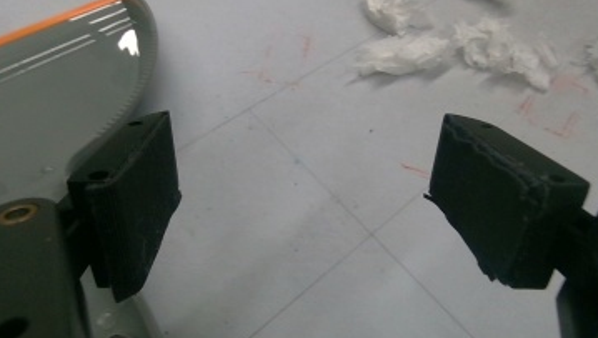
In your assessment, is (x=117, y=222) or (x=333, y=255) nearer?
(x=117, y=222)

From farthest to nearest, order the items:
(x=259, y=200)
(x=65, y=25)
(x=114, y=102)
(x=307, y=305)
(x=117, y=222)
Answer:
(x=65, y=25) → (x=114, y=102) → (x=259, y=200) → (x=307, y=305) → (x=117, y=222)

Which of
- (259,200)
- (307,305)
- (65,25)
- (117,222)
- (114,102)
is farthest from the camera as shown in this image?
(65,25)

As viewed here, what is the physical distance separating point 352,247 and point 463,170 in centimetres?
7.2

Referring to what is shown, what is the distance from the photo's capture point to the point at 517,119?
0.642 feet

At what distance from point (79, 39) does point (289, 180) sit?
0.536 ft

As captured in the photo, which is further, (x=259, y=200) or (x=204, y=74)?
(x=204, y=74)

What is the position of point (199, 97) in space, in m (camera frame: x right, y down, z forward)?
(-0.055, -0.040, 0.197)

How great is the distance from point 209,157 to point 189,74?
0.061m

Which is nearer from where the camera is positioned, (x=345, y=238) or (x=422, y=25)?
(x=345, y=238)

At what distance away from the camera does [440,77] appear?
8.30 inches

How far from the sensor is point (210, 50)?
218mm

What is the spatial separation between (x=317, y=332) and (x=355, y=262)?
3.2cm

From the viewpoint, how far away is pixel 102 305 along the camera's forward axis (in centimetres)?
10.7

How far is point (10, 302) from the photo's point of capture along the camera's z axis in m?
0.051

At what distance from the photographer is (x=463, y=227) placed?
95 mm

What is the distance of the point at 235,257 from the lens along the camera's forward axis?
0.150 m

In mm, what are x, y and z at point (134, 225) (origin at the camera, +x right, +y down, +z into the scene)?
(-36, 12, 77)

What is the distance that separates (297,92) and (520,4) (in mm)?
172

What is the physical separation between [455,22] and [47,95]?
9.89 inches

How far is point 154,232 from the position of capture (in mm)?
87

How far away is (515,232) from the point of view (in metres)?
0.079

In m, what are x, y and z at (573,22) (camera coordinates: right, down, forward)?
(0.177, -0.095, 0.240)
